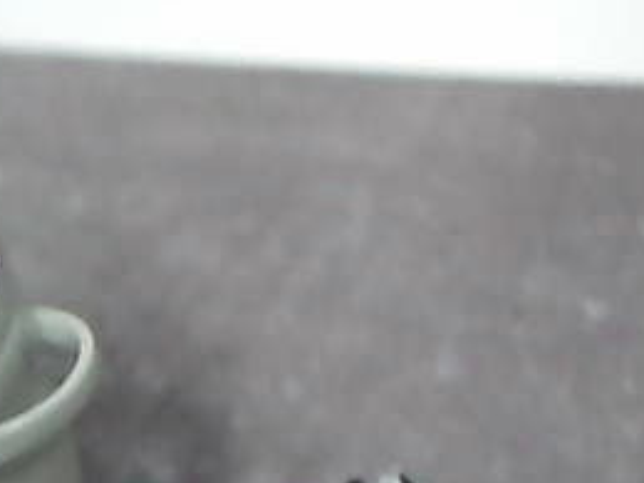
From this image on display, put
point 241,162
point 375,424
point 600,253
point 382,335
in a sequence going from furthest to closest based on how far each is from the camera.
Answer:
point 241,162 > point 600,253 > point 382,335 > point 375,424

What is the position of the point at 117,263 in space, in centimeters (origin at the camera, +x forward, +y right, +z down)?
(64.2, -11.6, 1.3)

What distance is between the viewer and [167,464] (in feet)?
1.608

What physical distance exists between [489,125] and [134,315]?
0.285m

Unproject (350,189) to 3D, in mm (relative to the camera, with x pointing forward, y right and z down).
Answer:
(691, 18, -32)

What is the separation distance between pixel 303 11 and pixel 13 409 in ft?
1.810

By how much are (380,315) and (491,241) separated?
0.299 feet

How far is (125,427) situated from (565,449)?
20.0cm

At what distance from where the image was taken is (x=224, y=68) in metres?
0.879

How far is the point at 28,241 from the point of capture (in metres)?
0.676

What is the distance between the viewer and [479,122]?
0.752 m

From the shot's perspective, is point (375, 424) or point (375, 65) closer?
point (375, 424)

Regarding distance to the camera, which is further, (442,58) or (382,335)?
(442,58)

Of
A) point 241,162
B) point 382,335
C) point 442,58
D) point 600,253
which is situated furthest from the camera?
point 442,58

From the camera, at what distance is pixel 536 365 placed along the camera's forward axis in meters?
0.523

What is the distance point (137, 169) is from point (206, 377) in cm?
24.1

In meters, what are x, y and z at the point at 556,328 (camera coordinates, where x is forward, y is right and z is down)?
(0.546, 0.116, 0.043)

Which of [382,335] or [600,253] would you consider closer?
[382,335]

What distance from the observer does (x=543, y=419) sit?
489mm

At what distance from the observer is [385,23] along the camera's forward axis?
83.9cm

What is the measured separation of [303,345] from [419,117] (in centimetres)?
26.4

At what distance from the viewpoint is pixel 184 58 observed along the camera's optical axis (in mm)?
903

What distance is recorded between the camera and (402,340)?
55.0 centimetres
